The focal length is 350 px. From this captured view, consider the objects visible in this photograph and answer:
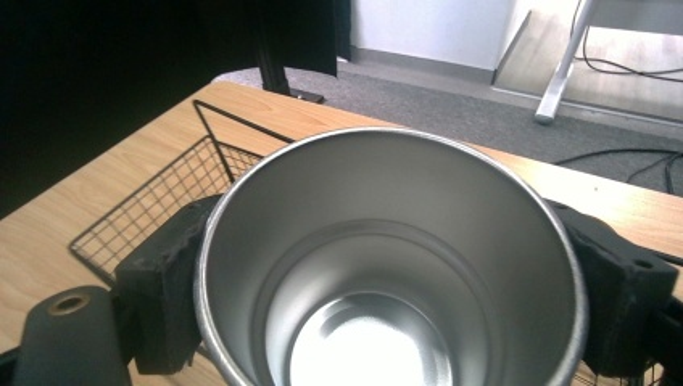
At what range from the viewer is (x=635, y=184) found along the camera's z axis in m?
1.226

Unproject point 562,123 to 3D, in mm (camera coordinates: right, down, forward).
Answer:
(960, -301, 1504)

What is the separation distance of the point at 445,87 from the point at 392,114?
357mm

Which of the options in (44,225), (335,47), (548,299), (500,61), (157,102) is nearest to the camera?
(548,299)

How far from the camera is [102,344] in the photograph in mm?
51

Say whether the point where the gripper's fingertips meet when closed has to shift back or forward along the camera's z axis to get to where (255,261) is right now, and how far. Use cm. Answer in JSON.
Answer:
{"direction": "back", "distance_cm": 2.4}

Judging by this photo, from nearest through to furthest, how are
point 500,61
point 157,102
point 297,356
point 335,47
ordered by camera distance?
point 297,356 < point 157,102 < point 335,47 < point 500,61

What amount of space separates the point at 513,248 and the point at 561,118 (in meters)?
1.750

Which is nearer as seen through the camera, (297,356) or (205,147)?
(297,356)

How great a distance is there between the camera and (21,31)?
0.860 meters

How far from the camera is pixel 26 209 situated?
40.3 cm

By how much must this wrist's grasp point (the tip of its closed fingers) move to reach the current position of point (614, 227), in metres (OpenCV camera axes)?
(0.240, 0.025, 0.203)

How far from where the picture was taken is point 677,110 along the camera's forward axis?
1447mm

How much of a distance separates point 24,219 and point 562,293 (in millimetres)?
513

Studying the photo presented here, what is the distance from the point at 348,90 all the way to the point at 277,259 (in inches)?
72.60

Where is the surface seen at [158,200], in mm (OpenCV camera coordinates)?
(-201, 9, 384)

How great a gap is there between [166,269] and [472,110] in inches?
68.59

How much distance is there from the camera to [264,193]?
0.283ft

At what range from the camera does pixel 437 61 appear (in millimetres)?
1831

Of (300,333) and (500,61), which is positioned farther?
(500,61)

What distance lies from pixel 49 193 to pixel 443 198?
49.9 cm

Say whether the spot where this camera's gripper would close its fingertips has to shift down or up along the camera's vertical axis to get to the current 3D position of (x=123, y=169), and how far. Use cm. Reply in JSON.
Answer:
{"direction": "up", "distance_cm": 3.5}

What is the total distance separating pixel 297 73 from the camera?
2029mm

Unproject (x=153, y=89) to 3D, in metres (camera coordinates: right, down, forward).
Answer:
(-0.636, -0.352, 1.184)

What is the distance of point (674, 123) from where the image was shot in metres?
1.392

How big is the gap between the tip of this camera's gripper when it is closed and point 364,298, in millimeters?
29

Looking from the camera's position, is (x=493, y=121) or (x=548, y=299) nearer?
(x=548, y=299)
